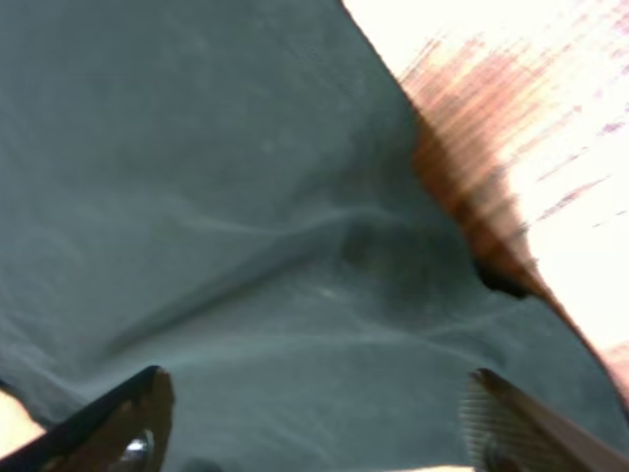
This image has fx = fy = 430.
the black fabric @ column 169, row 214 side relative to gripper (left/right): left
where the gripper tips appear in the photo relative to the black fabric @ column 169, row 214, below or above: below
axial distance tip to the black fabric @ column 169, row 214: 0.118 m
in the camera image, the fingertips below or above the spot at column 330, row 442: above
